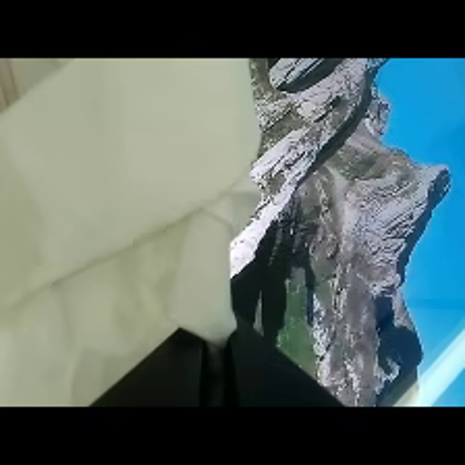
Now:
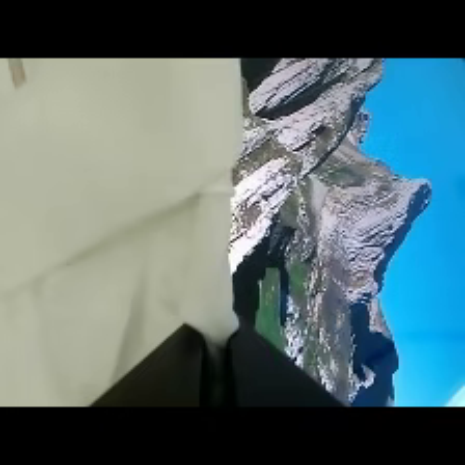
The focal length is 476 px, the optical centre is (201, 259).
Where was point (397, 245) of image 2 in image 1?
[418, 236]
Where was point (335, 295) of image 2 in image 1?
[359, 290]
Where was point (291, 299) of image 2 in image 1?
[317, 298]
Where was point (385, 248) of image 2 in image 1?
[406, 238]
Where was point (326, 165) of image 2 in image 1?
[347, 157]
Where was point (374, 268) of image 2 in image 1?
[397, 260]
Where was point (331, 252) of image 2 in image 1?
[354, 247]
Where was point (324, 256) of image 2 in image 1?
[348, 252]
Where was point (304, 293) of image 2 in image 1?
[329, 291]
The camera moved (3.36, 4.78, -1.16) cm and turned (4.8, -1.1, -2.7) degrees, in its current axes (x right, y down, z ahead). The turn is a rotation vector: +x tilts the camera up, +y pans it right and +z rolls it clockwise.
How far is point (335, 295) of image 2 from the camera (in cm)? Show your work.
Match in image 1: (359, 290)
Lens distortion: small
Without the rotation = (359, 290) rotated by (-4.8, 1.1, 2.7) degrees = (368, 338)
Shift in y = 338 − 295 = 43 px
Pixels from centre = 338 − 259 = 79 px
Depth = (focal length × move down − pixels from centre × move ahead) ÷ shift = (476 × 4.78 − 79 × (-1.16)) ÷ 43 = (2275.28 − (-91.64)) ÷ 43 = 2366.92 ÷ 43 = 55.0 cm
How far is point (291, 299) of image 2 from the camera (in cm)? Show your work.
Match in image 1: (317, 298)
Lens distortion: small
Without the rotation = (317, 298) rotated by (-4.8, 1.1, 2.7) degrees = (325, 345)
Shift in y = 345 − 299 = 46 px
Pixels from centre = 345 − 259 = 86 px
Depth = (focal length × move down − pixels from centre × move ahead) ÷ shift = (476 × 4.78 − 86 × (-1.16)) ÷ 46 = (2275.28 − (-99.76)) ÷ 46 = 2375.04 ÷ 46 = 51.6 cm
